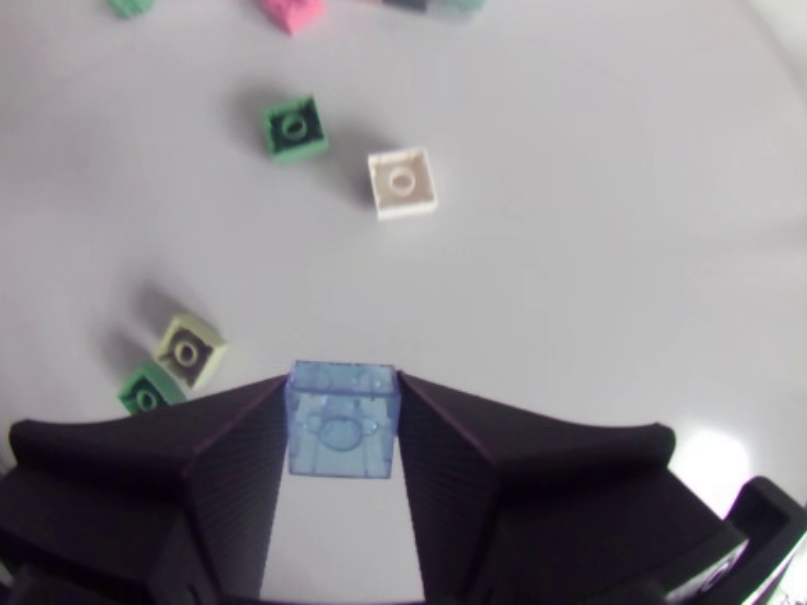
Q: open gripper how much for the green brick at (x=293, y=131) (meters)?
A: Approx. 0.032 m
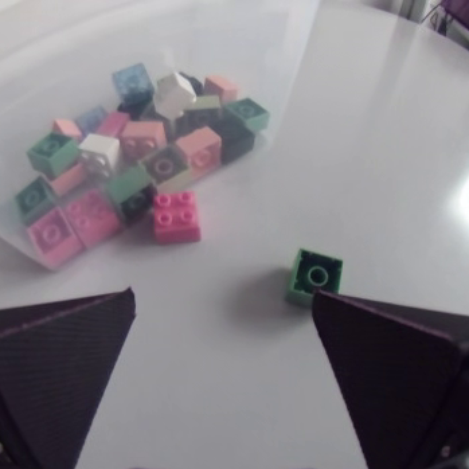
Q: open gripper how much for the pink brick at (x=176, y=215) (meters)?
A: Approx. 0.030 m
